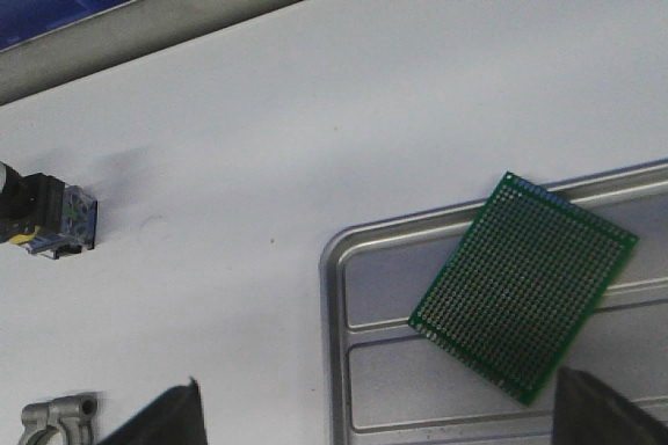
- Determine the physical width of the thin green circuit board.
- The breadth of the thin green circuit board is about 6.0 centimetres.
